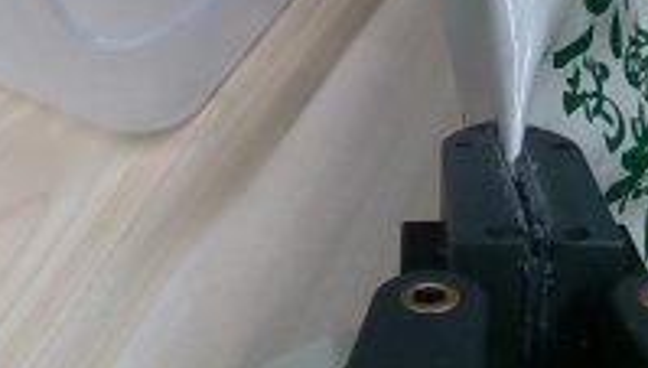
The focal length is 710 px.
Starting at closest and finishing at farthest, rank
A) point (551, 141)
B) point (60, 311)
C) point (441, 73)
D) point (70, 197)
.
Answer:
point (551, 141)
point (60, 311)
point (70, 197)
point (441, 73)

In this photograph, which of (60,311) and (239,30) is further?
(239,30)

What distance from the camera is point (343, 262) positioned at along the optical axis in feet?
0.696

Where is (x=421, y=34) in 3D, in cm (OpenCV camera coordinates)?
(3.7, -5.7, 26.4)

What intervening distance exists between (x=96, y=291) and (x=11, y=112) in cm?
7.4

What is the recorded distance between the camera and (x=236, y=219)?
222 mm

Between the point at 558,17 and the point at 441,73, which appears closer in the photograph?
the point at 558,17

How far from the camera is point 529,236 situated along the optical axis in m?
0.080

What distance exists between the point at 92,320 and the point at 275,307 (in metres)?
0.048

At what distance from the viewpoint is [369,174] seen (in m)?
0.229

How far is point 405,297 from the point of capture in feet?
0.237

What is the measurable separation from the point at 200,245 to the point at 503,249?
0.150m

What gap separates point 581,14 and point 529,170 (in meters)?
0.050

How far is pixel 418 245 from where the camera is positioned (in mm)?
93

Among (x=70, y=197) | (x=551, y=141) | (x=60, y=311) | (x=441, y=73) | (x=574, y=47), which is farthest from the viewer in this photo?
(x=441, y=73)

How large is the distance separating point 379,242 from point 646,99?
9.5 centimetres

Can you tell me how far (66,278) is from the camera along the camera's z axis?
21.3cm

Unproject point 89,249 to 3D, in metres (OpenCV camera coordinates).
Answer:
(-0.066, 0.018, 0.218)

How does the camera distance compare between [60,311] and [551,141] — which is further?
[60,311]

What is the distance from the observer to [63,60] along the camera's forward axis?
0.206 m

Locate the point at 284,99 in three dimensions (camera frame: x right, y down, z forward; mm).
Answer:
(-12, -29, 247)

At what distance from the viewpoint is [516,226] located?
3.20 inches
